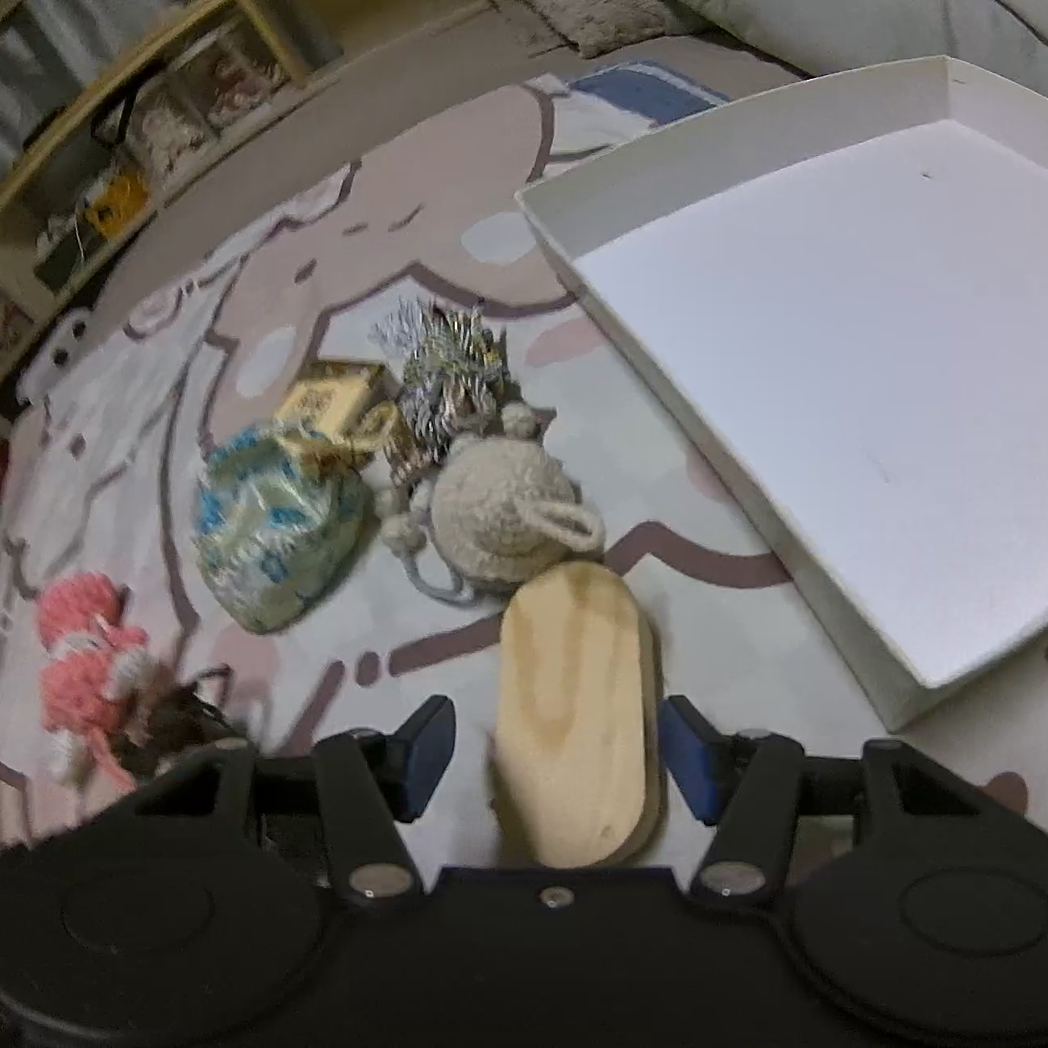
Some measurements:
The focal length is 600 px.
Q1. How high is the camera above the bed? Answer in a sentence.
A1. The camera is 0.182 metres above the bed.

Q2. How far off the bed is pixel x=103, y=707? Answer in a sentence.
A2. Pixel x=103, y=707 is 0.022 metres above the bed.

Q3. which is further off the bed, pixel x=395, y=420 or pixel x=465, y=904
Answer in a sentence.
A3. The one that's higher is pixel x=465, y=904.

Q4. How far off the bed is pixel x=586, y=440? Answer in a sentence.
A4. Relative to the bed, the height of pixel x=586, y=440 is 0.000 metres.

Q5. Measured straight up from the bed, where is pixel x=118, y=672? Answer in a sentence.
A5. Relative to the bed, the height of pixel x=118, y=672 is 0.026 metres.

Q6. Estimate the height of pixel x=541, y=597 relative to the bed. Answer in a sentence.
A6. Relative to the bed, the height of pixel x=541, y=597 is 0.021 metres.

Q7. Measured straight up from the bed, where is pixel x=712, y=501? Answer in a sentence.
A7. Pixel x=712, y=501 is 0.000 metres above the bed.

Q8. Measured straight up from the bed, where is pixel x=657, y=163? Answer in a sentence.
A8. Measured up from the bed, pixel x=657, y=163 is at 0.038 metres.

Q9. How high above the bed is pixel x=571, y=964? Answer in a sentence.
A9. Measured up from the bed, pixel x=571, y=964 is at 0.128 metres.

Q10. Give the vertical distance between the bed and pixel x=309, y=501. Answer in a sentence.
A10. Measured up from the bed, pixel x=309, y=501 is at 0.029 metres.

